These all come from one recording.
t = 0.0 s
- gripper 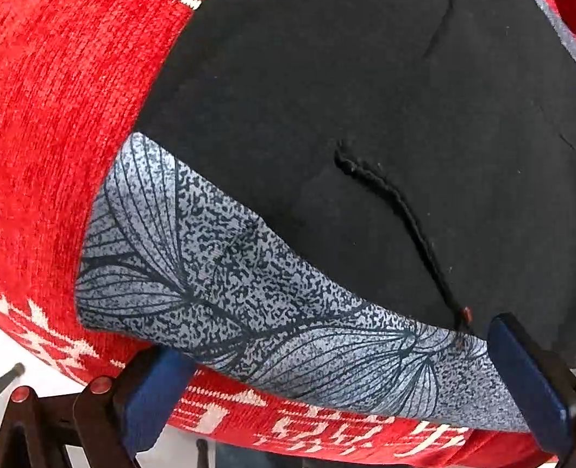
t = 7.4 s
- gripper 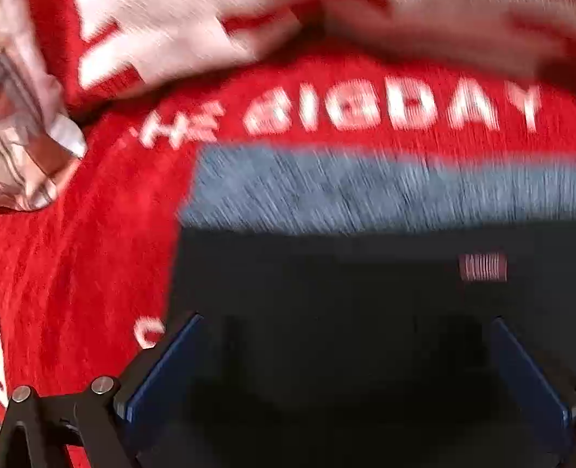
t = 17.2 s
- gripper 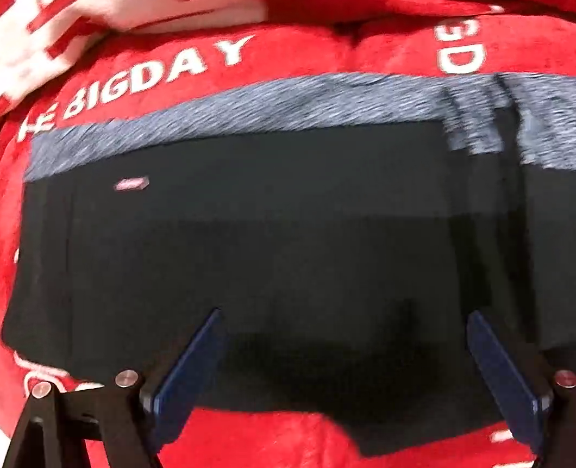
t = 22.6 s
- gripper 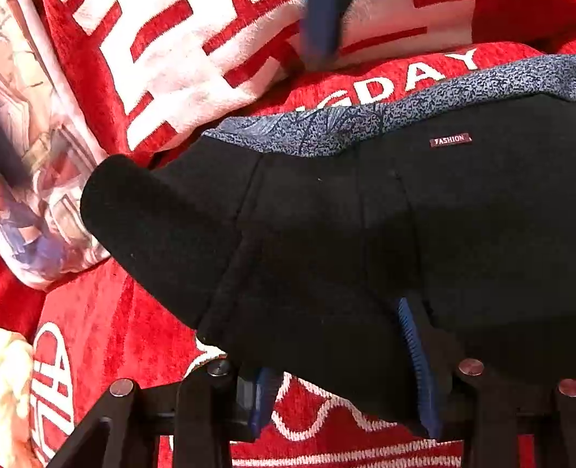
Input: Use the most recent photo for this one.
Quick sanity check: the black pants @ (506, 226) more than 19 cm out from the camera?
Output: no
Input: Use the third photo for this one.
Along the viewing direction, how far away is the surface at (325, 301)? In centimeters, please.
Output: 17.4
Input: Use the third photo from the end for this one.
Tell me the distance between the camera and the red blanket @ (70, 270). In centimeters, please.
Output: 21.0
